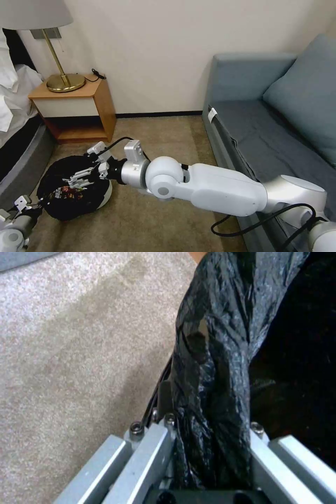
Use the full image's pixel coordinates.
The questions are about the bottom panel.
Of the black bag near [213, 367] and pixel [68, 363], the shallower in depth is the black bag near [213, 367].
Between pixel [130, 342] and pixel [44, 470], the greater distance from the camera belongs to pixel [130, 342].
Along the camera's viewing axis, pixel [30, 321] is 28.0 centimeters out.
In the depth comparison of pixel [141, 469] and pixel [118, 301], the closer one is pixel [141, 469].
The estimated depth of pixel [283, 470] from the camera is 6.5 centimeters.
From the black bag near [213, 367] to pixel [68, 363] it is 28.0 centimeters.
